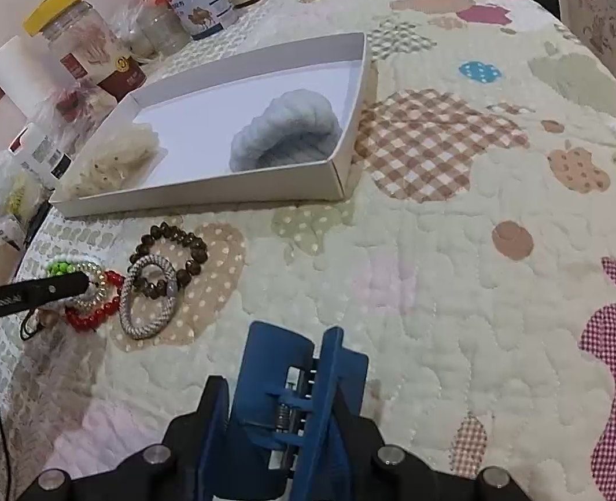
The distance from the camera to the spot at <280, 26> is 472 mm.
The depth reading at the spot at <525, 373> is 139 mm.
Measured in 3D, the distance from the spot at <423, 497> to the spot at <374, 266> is 145 mm.
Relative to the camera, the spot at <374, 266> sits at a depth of 196 mm.
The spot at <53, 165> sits 383 mm from the camera.
